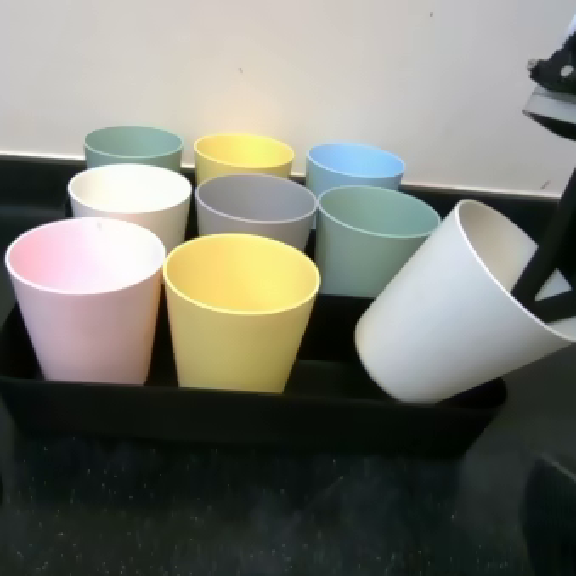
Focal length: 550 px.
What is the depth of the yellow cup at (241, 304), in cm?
29.3
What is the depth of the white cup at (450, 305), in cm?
23.7
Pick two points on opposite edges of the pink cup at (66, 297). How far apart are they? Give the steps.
True size ≈ 6.5 cm
Edge pixels: (17, 295), (158, 303)
Apparent size = √((158 - 17)² + (303 - 295)²) = 141 px
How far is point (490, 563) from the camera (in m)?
0.243
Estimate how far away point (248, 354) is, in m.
0.254
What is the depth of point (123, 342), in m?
0.271
